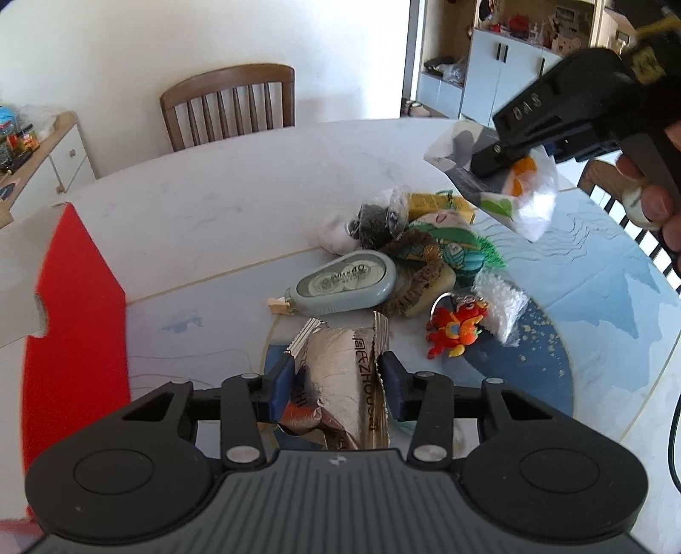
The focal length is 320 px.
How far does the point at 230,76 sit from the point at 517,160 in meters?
1.02

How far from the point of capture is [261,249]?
29.4 centimetres

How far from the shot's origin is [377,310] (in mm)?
243

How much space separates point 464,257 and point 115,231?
0.38 m

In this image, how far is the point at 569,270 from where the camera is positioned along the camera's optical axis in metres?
0.29

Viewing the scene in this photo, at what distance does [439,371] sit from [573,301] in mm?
178

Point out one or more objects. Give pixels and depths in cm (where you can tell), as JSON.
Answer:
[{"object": "grey correction tape dispenser", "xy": [344, 285], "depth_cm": 23.8}, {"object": "white marble table", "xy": [212, 204], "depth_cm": 34.3}, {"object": "yellow box", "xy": [442, 204]}, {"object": "key ring", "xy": [458, 330]}, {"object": "crumpled silver foil snack wrapper", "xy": [336, 379]}, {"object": "blue printed mat", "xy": [596, 307], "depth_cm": 25.3}]

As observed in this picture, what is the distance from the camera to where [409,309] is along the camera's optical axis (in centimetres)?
23.1

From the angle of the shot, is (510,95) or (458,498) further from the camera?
(510,95)

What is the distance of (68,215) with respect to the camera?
0.16 meters

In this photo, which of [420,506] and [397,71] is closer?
[420,506]

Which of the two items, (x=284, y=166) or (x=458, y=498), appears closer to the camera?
(x=458, y=498)

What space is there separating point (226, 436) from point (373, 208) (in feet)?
0.80

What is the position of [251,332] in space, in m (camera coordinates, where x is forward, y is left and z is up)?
(0.234, 0.065, -0.037)

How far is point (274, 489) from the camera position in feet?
0.16

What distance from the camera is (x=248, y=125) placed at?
3.340ft

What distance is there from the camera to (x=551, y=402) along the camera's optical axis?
19.2 centimetres

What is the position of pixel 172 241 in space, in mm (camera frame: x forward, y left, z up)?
(302, 174, 44)
